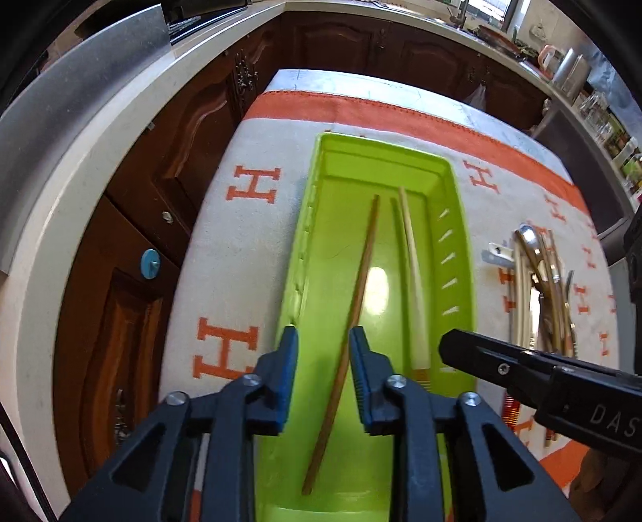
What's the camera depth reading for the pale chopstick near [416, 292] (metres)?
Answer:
0.176 meters
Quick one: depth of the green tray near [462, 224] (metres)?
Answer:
0.155 meters
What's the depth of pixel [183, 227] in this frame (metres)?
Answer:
0.319 meters
